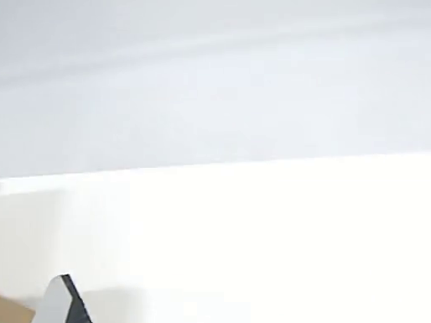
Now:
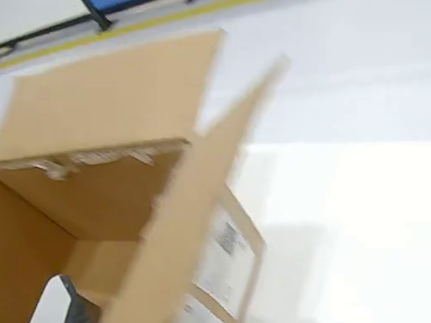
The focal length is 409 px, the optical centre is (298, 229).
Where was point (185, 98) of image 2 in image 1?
out of view
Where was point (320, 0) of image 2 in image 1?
out of view
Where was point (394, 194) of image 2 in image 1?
[195, 230]
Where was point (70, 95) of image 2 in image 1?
out of view
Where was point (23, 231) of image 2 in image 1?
out of view
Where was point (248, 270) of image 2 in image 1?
out of view
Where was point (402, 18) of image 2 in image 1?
out of view
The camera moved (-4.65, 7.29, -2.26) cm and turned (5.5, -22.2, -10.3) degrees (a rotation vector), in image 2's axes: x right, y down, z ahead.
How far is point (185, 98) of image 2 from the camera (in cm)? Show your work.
In image 1: out of view, so can't triangulate
Depth ≈ 33.9 cm
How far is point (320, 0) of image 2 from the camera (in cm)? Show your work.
In image 1: out of view, so can't triangulate
Depth ≈ 200.5 cm
